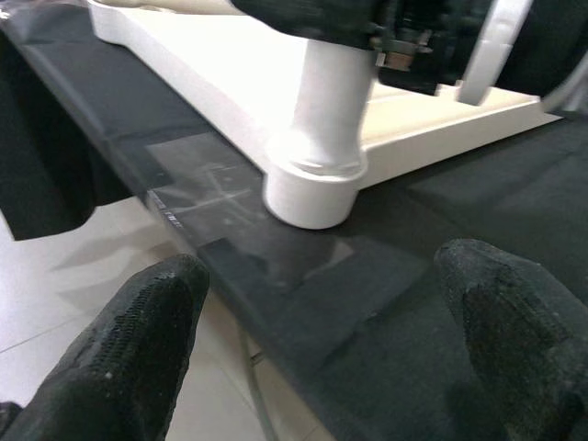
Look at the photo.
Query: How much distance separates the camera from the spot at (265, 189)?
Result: 0.231 meters
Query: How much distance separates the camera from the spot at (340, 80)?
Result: 0.169 meters
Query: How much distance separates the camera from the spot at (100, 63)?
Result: 0.342 meters
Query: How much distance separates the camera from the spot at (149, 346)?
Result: 0.069 meters
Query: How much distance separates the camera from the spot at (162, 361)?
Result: 0.073 meters
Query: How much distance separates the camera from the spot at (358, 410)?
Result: 0.141 meters
